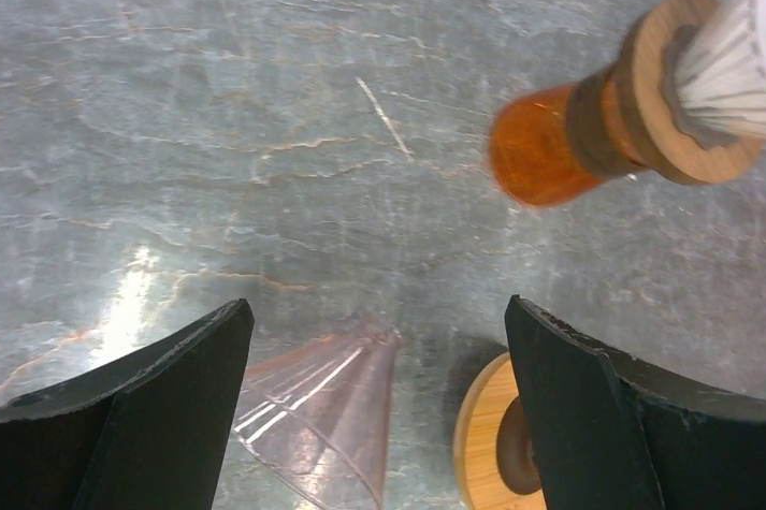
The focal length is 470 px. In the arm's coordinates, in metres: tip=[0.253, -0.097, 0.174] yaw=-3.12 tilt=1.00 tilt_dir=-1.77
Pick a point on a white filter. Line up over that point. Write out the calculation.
White filter: at (754, 63)
Where the gripper would land: (296, 301)
Error right in the picture: about 0.142 m
Error up in the picture: about 0.095 m
Picture right, in the arm's axes = (cos(yaw), sin(yaw)) = (cos(-3.12), sin(-3.12)) = (-1.000, -0.022)
Picture up, in the arm's axes = (-sin(yaw), cos(yaw)) = (0.022, -1.000)
Move = error right * picture right + error up * picture up = 0.142 * (-1.000, -0.022) + 0.095 * (0.022, -1.000) = (-0.140, -0.098) m
Goal = tip + move = (0.253, -0.097) + (-0.140, -0.098) = (0.113, -0.195) m
Length of the move = sqrt((-0.140)^2 + (-0.098)^2) = 0.171 m
Already lined up (within 0.02 m)? 0.171 >= 0.02, so no
